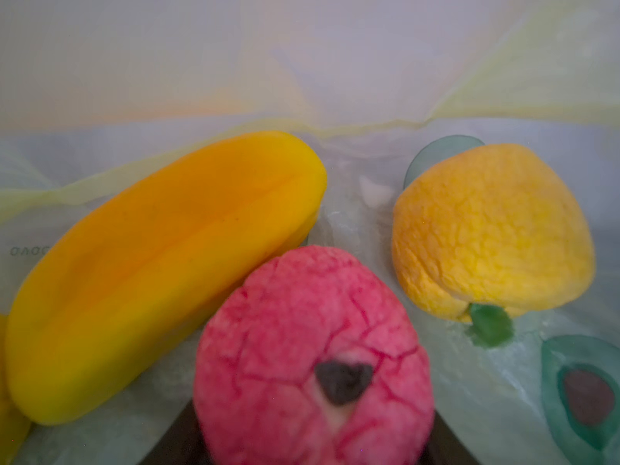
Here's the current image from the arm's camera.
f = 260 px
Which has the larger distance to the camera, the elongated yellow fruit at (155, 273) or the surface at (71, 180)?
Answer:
The surface at (71, 180) sits farther back.
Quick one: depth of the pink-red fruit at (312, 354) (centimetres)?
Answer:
Roughly 6.4 centimetres from the viewpoint.
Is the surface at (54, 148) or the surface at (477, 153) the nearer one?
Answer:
The surface at (477, 153), I think.
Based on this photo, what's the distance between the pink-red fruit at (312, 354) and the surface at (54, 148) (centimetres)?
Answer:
It comes to 18.5 centimetres.
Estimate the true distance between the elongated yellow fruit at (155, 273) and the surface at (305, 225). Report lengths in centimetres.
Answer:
They're about 5.4 centimetres apart.
